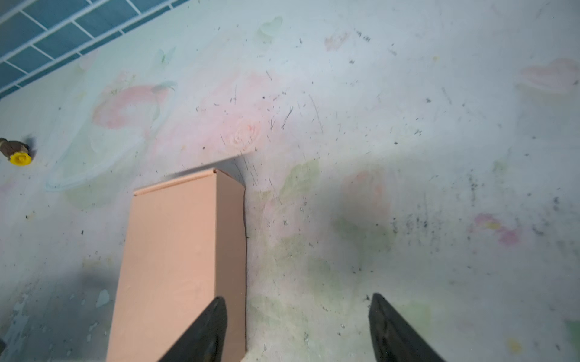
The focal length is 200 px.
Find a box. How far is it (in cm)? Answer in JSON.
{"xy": [184, 257], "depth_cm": 17.0}
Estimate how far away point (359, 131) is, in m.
0.204
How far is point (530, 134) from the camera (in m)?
0.162
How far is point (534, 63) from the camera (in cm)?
17.6
